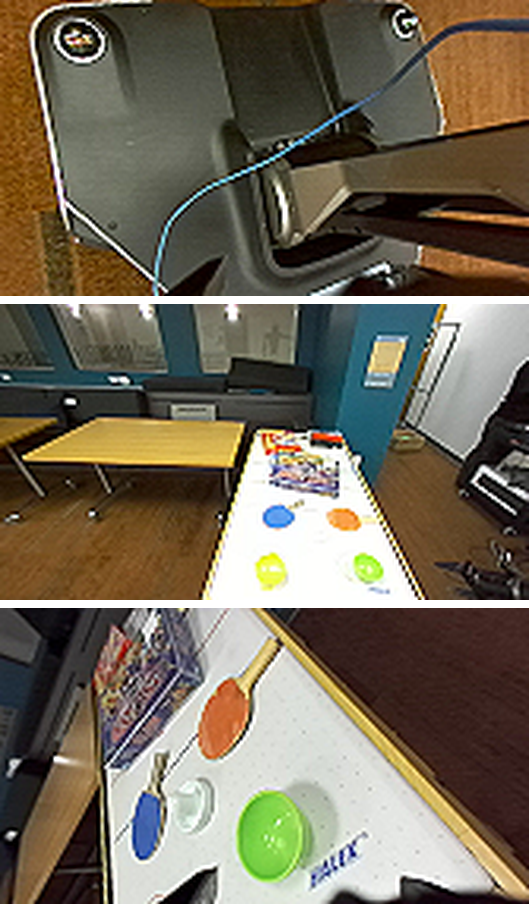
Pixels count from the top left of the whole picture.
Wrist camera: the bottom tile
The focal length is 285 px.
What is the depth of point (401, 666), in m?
1.129
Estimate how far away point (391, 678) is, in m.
1.145
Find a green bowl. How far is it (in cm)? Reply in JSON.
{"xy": [272, 836], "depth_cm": 39.6}
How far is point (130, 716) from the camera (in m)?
0.749
